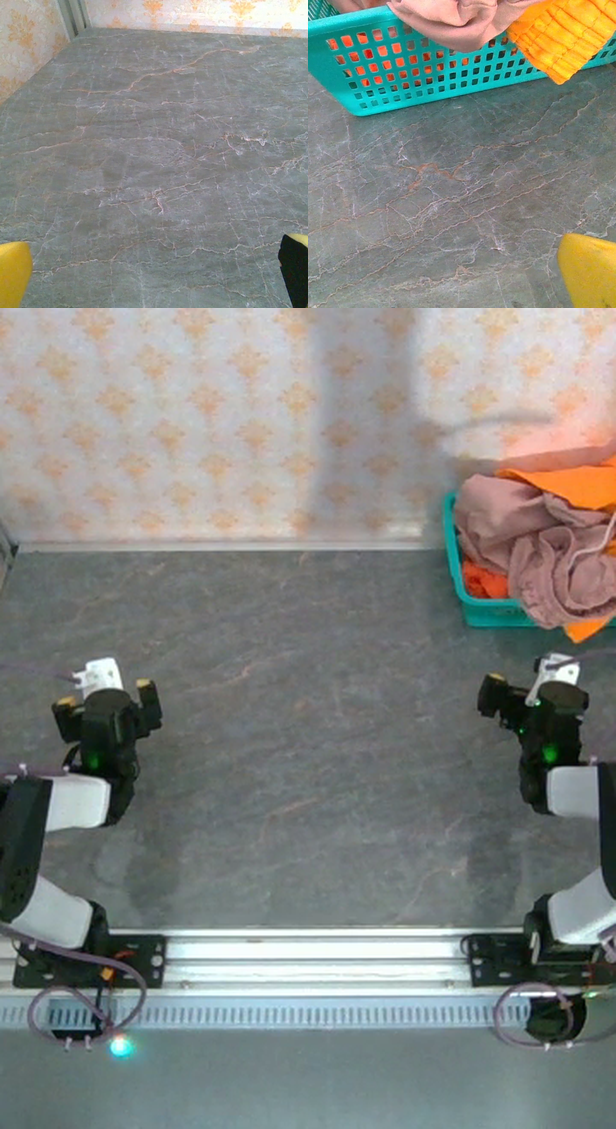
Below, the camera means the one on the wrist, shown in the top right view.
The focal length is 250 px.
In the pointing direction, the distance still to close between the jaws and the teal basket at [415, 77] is 5.8 inches.
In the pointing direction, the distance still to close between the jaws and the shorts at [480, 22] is 2.7 inches.
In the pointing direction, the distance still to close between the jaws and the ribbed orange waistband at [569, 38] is 3.5 inches.
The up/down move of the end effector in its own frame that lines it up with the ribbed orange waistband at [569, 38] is 2.7 inches up.
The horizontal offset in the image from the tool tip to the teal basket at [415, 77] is 0.5 inches to the left.
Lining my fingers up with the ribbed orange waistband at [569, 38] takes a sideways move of 3.1 inches to the right.
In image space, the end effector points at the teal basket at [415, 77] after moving up.
